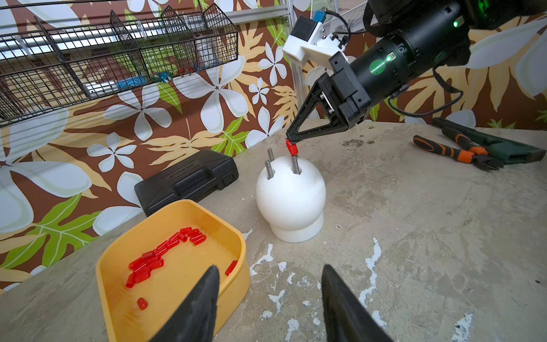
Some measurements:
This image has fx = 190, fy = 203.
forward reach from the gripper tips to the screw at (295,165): 19.4 cm
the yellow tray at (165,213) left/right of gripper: left
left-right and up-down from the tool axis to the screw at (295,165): 3.5 cm to the right, 3.8 cm down
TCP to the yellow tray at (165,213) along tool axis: 24.0 cm
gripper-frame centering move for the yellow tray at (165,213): 21.1 cm to the left, 16.0 cm down
